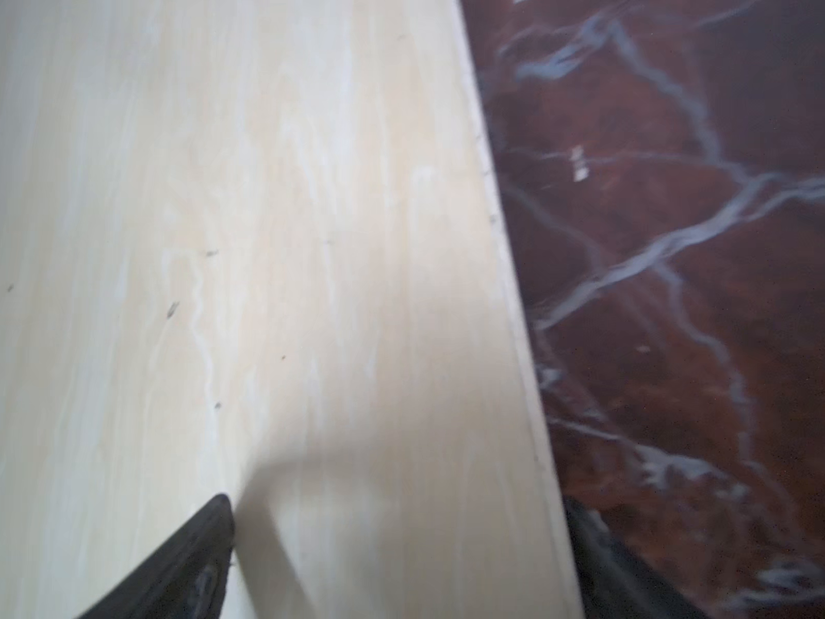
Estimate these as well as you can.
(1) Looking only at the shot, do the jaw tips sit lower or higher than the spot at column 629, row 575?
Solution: higher
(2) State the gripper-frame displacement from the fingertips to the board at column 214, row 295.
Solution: 2.3 in left, then 1.7 in up, then 1.5 in forward
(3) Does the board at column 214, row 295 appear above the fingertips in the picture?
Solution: yes
